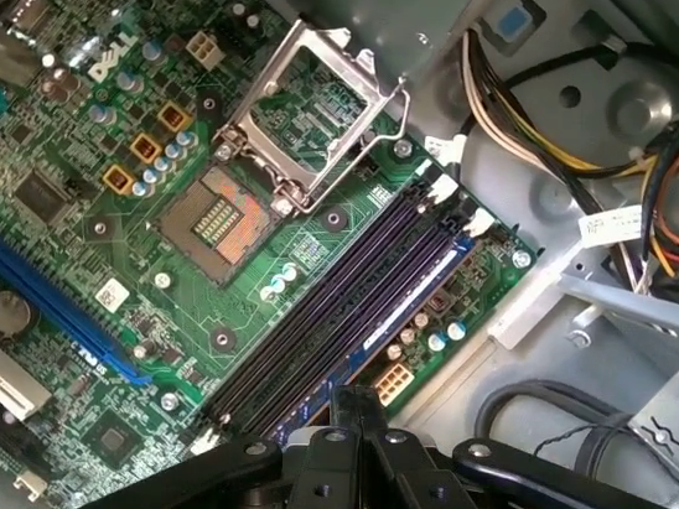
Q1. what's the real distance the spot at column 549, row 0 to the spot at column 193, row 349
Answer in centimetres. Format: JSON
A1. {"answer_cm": 23}

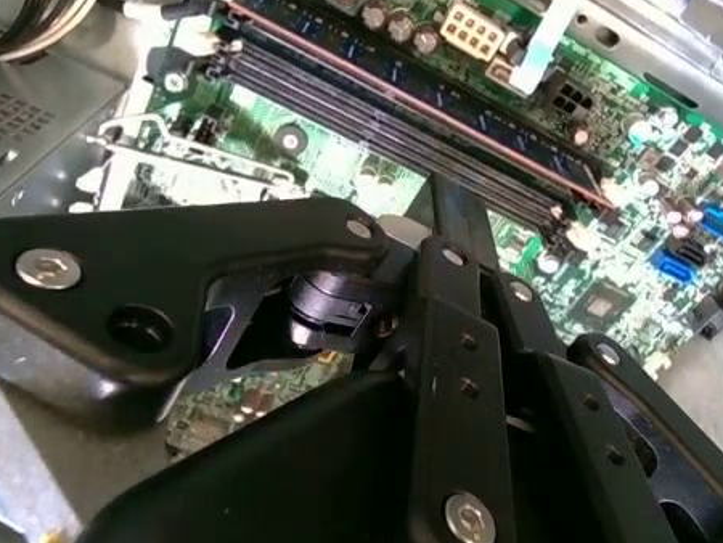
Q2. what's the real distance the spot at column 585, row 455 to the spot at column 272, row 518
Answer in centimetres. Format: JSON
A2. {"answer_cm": 4}

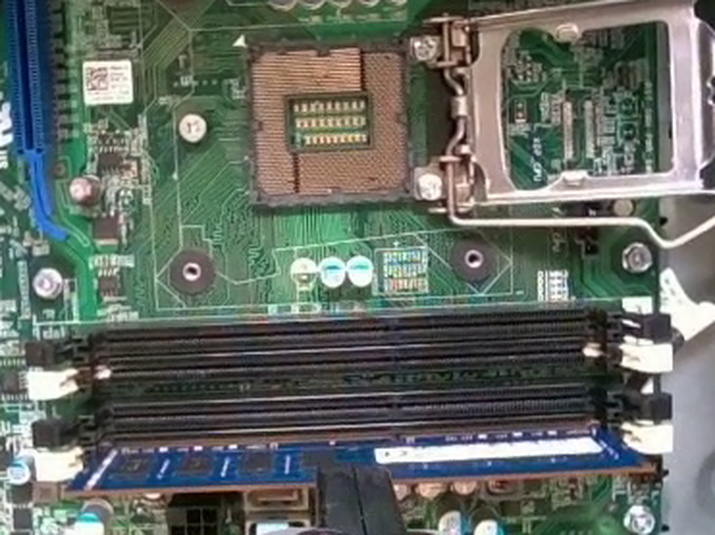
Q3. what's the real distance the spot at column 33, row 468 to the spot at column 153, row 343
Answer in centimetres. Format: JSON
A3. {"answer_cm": 5}

